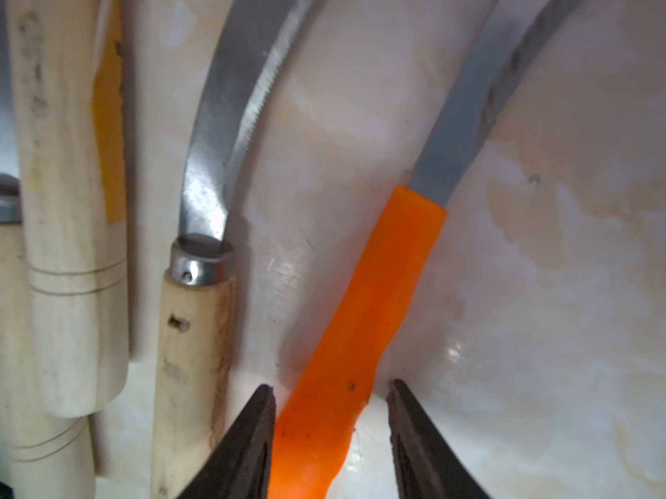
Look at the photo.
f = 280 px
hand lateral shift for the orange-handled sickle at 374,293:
right 1.1 centimeters
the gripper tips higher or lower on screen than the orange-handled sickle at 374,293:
lower
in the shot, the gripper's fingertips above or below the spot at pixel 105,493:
above
